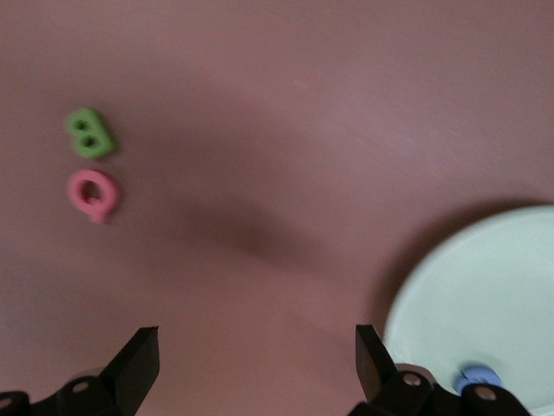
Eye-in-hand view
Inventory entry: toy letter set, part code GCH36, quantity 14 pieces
If we only count the gripper's forward direction, how far is the mint plate at (485, 295) from the fingertips? (Unit: mm) Answer in a sentence.
Along the gripper's pointing direction, the mint plate at (485, 295) lies ahead of the fingertips by 78 mm.
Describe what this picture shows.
A green letter B and a pink letter Q lie on a pinkish-brown surface, with a pale mint round plate holding a small blue object at the right and black gripper fingers at the bottom edge.
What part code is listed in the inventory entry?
The part code listed is GCH36.
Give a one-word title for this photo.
Letters
